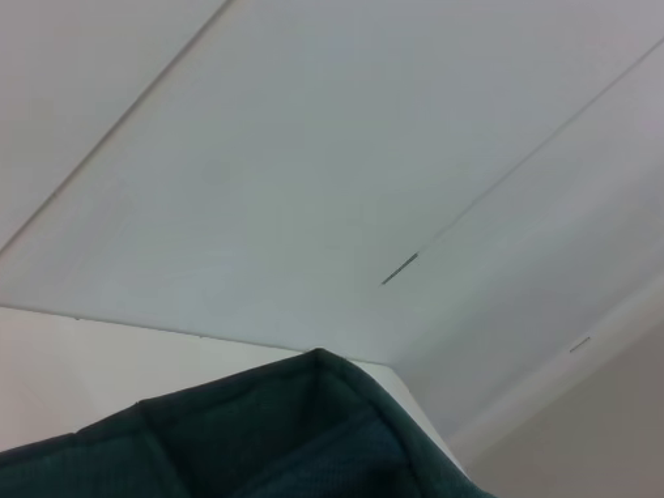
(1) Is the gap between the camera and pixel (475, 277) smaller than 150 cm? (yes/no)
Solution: Yes.
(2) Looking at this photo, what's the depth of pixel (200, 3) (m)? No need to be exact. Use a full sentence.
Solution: Relative to the camera, pixel (200, 3) sits at a depth of 0.37 m.
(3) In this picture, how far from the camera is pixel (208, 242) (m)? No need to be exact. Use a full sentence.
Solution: The distance from the camera to pixel (208, 242) is 0.52 m.
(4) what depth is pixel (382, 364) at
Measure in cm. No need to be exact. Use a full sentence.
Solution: Pixel (382, 364) sits 90 cm from the camera.
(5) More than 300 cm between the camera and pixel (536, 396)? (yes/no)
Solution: No.
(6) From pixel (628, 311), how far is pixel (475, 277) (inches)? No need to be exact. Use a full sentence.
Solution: The real-world distance between pixel (628, 311) and pixel (475, 277) is approximately 22 in.
